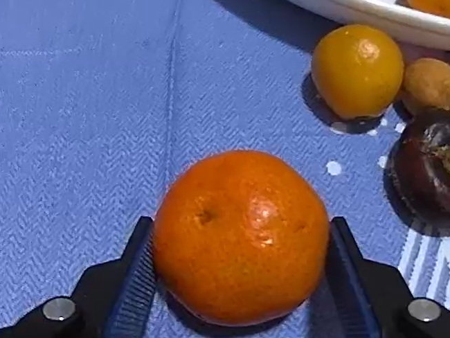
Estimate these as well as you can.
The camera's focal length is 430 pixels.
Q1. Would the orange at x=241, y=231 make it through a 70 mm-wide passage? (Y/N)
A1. Y.

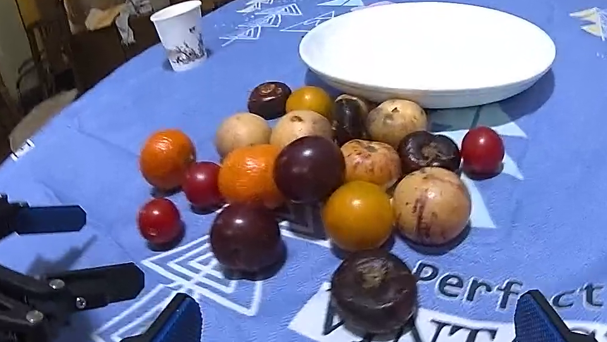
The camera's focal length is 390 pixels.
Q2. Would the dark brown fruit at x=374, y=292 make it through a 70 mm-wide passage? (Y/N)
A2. Y.

